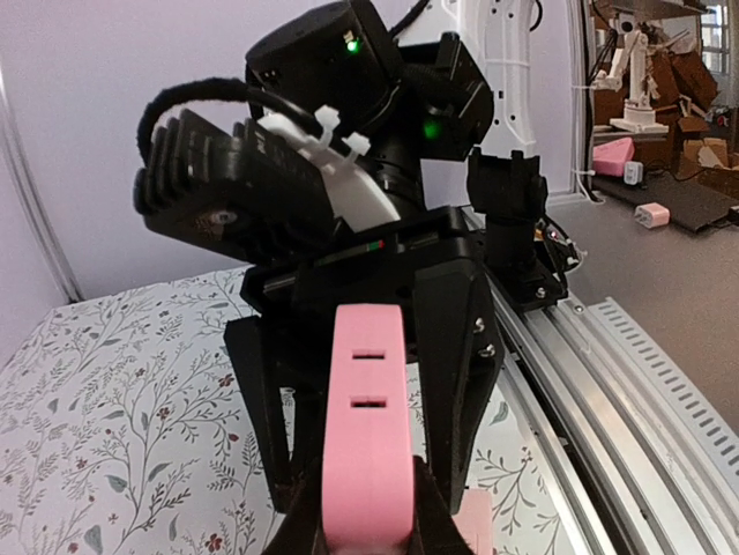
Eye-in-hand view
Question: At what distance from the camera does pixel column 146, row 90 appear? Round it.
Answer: Approx. 52 centimetres.

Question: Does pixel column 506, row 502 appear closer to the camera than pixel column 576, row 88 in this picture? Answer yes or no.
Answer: Yes.

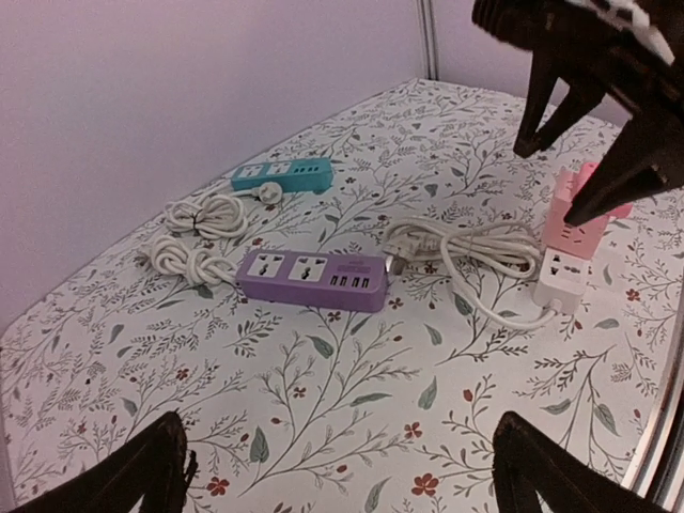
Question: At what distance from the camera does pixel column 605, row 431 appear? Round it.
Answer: Approx. 21 centimetres.

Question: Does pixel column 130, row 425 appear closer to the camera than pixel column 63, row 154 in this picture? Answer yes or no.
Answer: Yes.

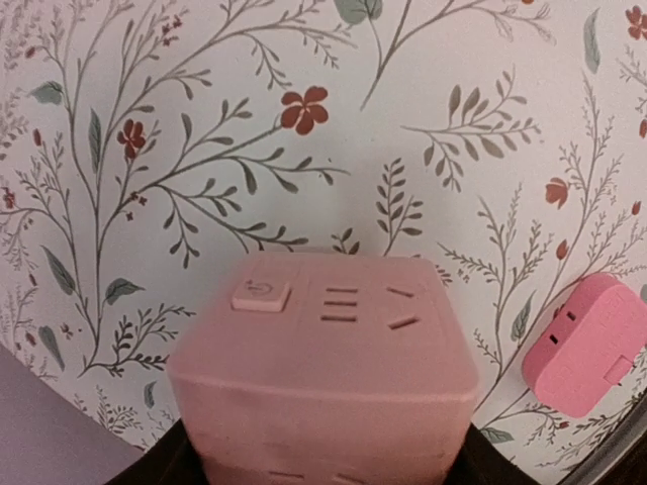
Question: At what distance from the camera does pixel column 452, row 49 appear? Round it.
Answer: Approx. 11 centimetres.

